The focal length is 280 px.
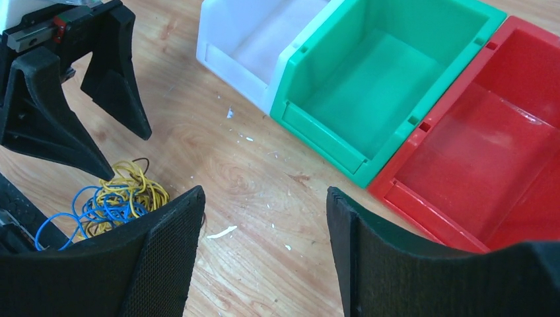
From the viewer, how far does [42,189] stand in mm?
356

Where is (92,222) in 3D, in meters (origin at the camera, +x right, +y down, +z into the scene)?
(-0.191, 0.068, 0.292)

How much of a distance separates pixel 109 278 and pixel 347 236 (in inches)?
2.99

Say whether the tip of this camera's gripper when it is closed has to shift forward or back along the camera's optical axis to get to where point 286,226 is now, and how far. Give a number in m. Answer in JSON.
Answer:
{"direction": "forward", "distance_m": 0.142}

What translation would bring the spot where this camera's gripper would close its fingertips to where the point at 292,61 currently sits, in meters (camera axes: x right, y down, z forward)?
(0.020, -0.104, 0.104)

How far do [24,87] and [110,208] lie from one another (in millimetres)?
139

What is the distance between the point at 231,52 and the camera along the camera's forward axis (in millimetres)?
360

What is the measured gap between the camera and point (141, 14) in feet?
1.357

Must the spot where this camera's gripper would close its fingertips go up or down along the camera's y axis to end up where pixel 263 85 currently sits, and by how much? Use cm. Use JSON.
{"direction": "up", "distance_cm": 9.2}

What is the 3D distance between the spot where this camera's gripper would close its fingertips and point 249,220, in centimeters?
15.9

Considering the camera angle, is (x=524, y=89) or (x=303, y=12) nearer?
(x=524, y=89)

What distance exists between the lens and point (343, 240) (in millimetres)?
113

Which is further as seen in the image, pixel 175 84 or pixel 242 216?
pixel 175 84

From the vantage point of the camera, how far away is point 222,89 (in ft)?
1.155

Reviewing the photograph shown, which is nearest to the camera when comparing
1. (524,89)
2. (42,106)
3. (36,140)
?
(42,106)

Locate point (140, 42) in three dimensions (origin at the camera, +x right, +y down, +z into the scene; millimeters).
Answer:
(-194, -162, 399)

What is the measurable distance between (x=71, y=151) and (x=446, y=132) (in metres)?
0.344

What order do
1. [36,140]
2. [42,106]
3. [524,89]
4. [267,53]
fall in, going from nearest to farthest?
[42,106]
[36,140]
[524,89]
[267,53]

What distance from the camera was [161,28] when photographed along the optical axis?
399 mm

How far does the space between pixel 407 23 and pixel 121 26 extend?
0.272 metres

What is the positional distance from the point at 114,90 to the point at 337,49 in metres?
0.222

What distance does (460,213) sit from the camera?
264 mm

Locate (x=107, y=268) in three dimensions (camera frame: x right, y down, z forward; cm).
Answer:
(-3.8, 2.5, 6.3)

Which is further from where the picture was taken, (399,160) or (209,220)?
(209,220)

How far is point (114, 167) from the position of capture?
13.17 inches

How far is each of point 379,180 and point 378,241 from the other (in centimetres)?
17.6

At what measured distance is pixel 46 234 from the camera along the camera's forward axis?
0.345m
